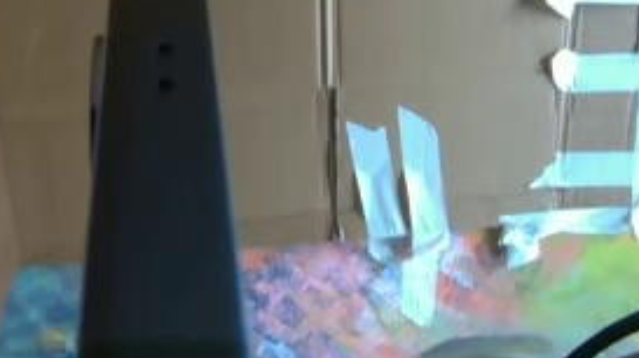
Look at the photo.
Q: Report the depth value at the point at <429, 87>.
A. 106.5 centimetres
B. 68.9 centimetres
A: A
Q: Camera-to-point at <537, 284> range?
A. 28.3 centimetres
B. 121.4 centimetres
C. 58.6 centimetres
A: B
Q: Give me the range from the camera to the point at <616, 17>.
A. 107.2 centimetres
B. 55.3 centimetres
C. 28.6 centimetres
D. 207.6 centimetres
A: A
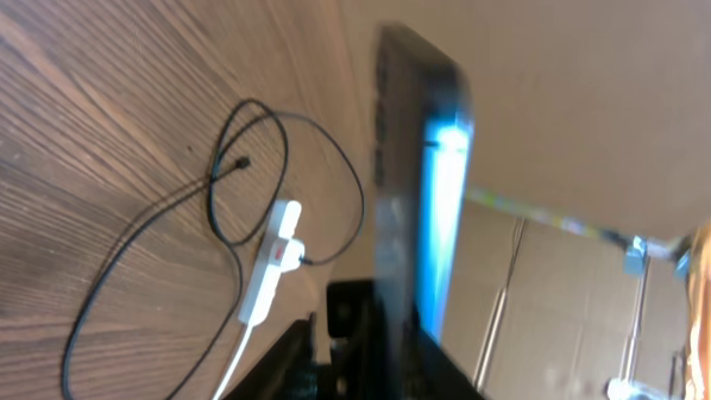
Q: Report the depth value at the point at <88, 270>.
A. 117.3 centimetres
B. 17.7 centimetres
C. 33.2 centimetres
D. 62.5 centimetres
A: C
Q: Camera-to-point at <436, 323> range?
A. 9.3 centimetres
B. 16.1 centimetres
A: A
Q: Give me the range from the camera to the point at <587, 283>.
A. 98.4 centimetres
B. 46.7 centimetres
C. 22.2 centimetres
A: A
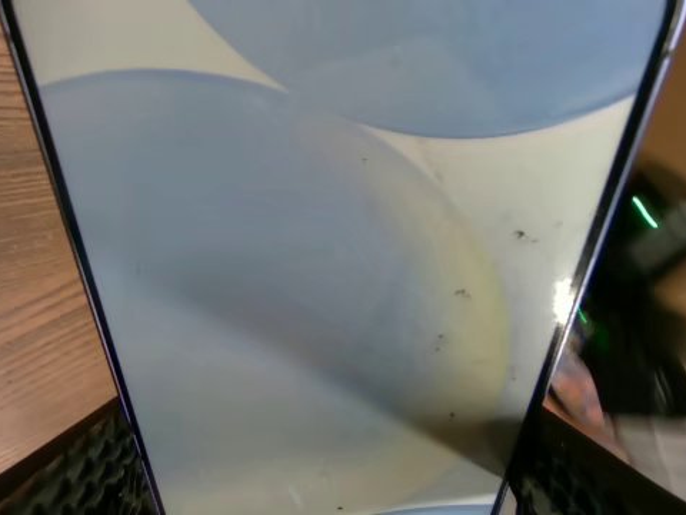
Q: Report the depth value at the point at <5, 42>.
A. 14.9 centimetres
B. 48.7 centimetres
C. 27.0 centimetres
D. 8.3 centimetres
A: C
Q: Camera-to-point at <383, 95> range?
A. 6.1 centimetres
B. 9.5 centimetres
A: A
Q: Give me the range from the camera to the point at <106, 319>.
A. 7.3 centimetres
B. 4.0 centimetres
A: A
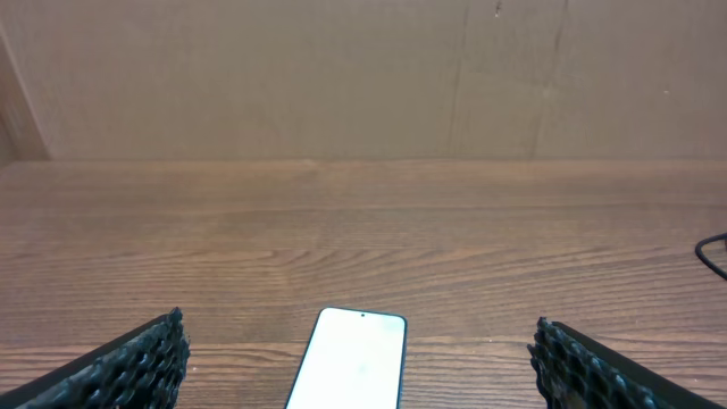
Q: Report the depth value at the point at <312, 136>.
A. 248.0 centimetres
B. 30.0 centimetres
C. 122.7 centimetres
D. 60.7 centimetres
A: D
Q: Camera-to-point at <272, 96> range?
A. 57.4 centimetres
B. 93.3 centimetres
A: A
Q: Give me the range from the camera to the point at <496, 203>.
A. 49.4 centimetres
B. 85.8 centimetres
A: A
